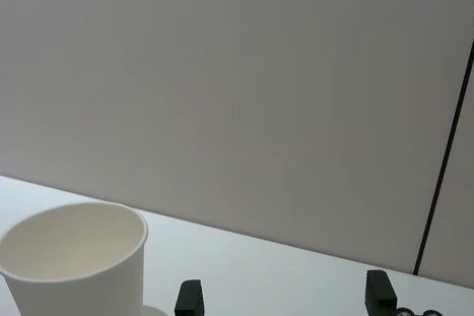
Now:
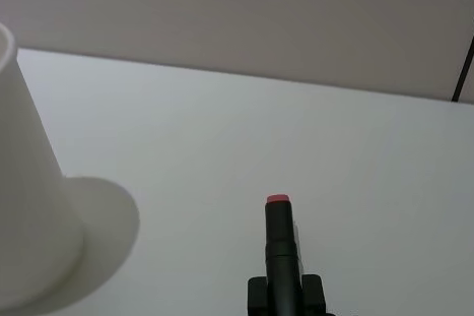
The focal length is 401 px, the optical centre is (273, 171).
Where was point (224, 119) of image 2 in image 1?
[244, 272]
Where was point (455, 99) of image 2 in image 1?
[415, 273]
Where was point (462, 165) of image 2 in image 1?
out of view
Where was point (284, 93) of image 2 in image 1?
[290, 257]
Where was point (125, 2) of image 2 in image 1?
[184, 181]
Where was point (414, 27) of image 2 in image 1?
[384, 222]
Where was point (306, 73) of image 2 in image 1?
[307, 243]
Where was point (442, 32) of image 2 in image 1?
[403, 227]
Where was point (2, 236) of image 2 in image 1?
out of view
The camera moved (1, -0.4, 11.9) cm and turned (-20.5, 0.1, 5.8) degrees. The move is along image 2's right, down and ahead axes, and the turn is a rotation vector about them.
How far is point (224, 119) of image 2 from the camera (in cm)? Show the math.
In image 1: (244, 272)
Lens distortion: small
Corrected for the turn = (244, 272) rotated by (20.5, -0.1, -5.8) degrees = (247, 129)
Shift in x = 247 - 224 = 23 px
Pixels from centre = 247 - 273 = -26 px
Depth = (focal length × move right - pixels from centre × move ahead) / shift = (401 × 1 - (-26) × 11.9) / 23 = (401 - (-309.4)) / 23 = 710.4 / 23 = 30.9 cm
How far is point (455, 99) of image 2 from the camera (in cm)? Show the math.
In image 1: (415, 273)
Lens distortion: small
Corrected for the turn = (415, 273) rotated by (20.5, -0.1, -5.8) degrees = (414, 113)
Shift in x = 414 - 455 = -41 px
Pixels from centre = 414 - 273 = 141 px
Depth = (focal length × move right - pixels from centre × move ahead) / shift = (401 × 1 - 141 × 11.9) / (-41) = (401 - 1677.9) / (-41) = -1276.9 / (-41) = 31.1 cm
